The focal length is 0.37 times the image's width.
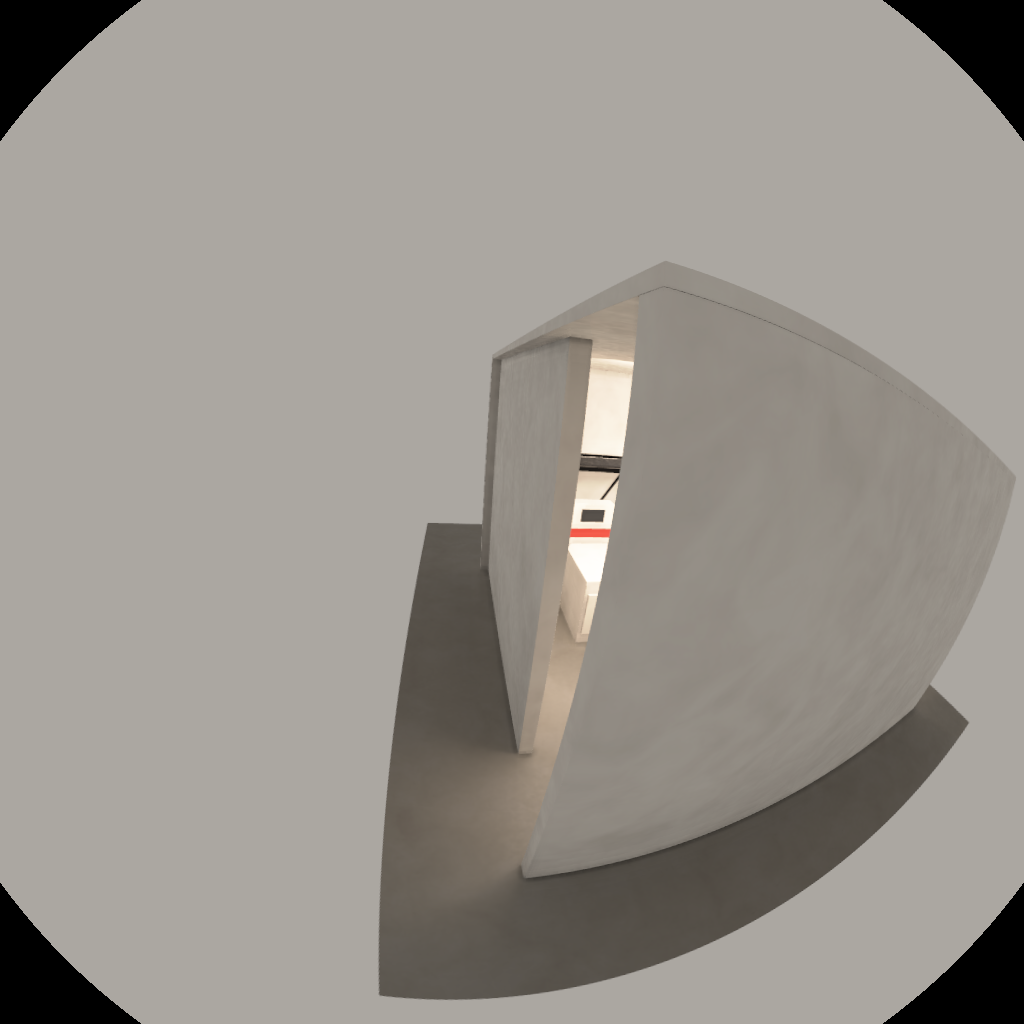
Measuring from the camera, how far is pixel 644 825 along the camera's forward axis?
1287 mm

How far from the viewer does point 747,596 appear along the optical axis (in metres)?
0.799

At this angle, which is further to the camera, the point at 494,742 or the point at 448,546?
the point at 448,546

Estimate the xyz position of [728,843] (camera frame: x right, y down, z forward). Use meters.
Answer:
(1.391, 2.130, 1.497)

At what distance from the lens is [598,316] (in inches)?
35.95

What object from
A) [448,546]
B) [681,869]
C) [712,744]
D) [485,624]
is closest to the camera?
[712,744]

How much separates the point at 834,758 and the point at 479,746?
2714 millimetres

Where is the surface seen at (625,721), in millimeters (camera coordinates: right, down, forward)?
(310, 572, 901)

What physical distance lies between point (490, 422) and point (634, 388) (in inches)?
143.97

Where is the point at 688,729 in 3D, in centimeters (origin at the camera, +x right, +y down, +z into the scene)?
(55.8, 68.7, 97.9)

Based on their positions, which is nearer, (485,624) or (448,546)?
(485,624)

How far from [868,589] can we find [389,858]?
2.665 metres

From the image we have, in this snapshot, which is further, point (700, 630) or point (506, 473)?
point (506, 473)

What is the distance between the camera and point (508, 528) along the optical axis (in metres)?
3.086

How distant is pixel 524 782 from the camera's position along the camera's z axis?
2099mm

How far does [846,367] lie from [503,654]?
318.0 cm

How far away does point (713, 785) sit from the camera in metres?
1.232

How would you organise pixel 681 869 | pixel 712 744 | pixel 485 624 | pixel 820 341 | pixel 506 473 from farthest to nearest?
1. pixel 485 624
2. pixel 506 473
3. pixel 681 869
4. pixel 712 744
5. pixel 820 341

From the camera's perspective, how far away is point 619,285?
706mm

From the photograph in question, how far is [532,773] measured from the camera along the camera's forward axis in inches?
85.53

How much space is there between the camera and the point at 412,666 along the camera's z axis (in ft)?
10.147

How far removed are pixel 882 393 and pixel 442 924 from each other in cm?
285.8

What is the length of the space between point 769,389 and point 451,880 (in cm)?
255.4
